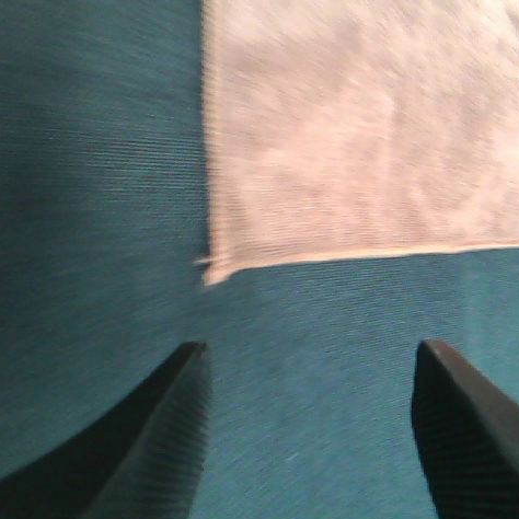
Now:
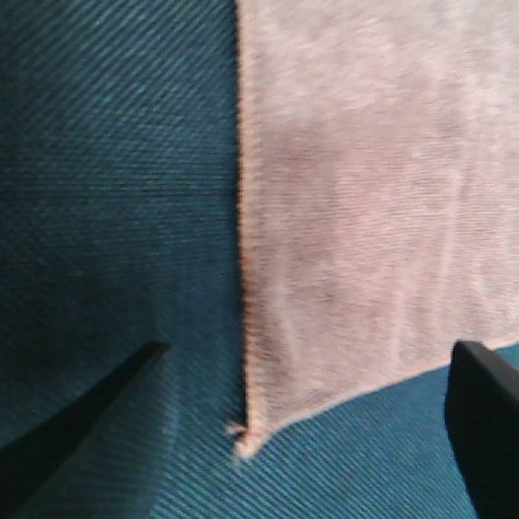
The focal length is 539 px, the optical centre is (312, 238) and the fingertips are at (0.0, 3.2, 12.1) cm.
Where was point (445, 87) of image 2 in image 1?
[376, 32]
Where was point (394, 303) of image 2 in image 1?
[338, 196]
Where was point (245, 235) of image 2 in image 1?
[208, 118]
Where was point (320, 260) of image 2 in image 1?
[272, 148]
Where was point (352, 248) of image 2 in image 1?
[299, 144]
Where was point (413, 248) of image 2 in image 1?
[354, 153]
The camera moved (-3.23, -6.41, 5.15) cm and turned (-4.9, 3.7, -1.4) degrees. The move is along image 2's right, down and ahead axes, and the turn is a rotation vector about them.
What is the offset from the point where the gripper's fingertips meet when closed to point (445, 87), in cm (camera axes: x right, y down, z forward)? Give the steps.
In image 1: (376, 32)
Lens distortion: small
With the camera's turn undone = (376, 32) rotated by (4.9, -3.7, 1.4) degrees = (348, -20)
Shift in y = -20 − 87 = -107 px
Pixels from centre = -20 − 238 = -258 px
Depth = (focal length × move down − pixels from centre × move ahead) ÷ shift = (539 × (-6.41) − (-258) × 5.15) ÷ (-107) = (-3454.99 − (-1328.7)) ÷ (-107) = -2126.29 ÷ (-107) = 19.9 cm
Right of the camera = (x − centre x) × depth ÷ focal length = (445 − 312) × 19.9 ÷ 539 = 4.9 cm
Down from the camera = (y − centre y) × depth ÷ focal length = (87 − 238) × 19.9 ÷ 539 = -5.6 cm
From the fingertips = (right, down, depth) − fingertips = (4.9, -5.6, 19.9) − (0.0, 3.2, 12.1) = (4.9, -8.8, 7.8) cm
Would the fingertips close on that exact spot? no
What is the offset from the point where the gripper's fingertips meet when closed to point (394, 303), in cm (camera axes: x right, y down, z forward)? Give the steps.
In image 1: (338, 196)
Lens distortion: small
With the camera's turn undone = (338, 196) rotated by (4.9, -3.7, 1.4) degrees = (305, 149)
Shift in y = 149 − 303 = -154 px
Pixels from centre = 149 − 238 = -89 px
Depth = (focal length × move down − pixels from centre × move ahead) ÷ shift = (539 × (-6.41) − (-89) × 5.15) ÷ (-154) = (-3454.99 − (-458.35)) ÷ (-154) = -2996.64 ÷ (-154) = 19.5 cm
Right of the camera = (x − centre x) × depth ÷ focal length = (394 − 312) × 19.5 ÷ 539 = 3.0 cm
Down from the camera = (y − centre y) × depth ÷ focal length = (303 − 238) × 19.5 ÷ 539 = 2.4 cm
From the fingertips = (right, down, depth) − fingertips = (3.0, 2.4, 19.5) − (0.0, 3.2, 12.1) = (3.0, -0.8, 7.4) cm
Would the fingertips close on that exact spot? no
